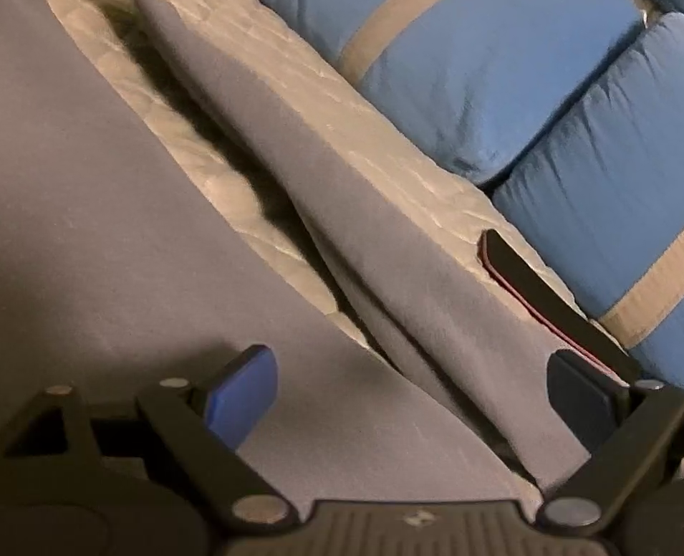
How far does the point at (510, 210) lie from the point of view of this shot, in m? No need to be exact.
0.51 m
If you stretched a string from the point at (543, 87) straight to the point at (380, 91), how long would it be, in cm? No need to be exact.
17 cm
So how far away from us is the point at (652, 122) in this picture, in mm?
440 mm
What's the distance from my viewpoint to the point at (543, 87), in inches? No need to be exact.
19 in
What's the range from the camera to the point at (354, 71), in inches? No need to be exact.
22 in
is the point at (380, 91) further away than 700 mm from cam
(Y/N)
N
